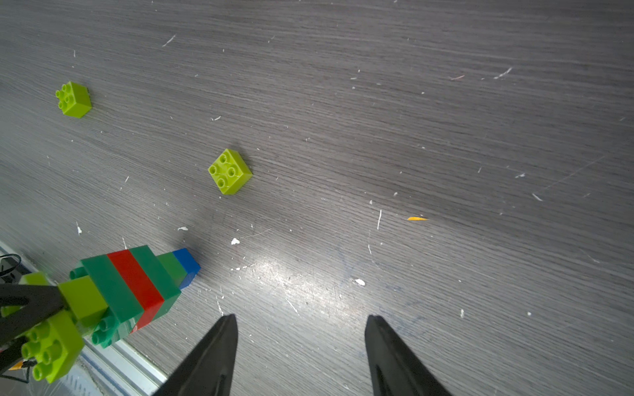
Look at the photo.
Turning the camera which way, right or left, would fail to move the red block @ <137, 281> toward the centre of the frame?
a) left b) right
b)
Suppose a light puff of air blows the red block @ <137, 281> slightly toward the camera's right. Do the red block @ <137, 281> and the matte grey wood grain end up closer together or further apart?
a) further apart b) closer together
b)
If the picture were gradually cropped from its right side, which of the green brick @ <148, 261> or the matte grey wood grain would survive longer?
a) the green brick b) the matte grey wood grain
a)
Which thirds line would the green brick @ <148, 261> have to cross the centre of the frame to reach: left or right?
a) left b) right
b)
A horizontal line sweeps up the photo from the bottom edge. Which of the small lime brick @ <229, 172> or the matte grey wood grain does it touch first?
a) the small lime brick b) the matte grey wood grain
a)
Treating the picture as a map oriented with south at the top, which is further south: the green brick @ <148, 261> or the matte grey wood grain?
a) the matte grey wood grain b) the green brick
a)
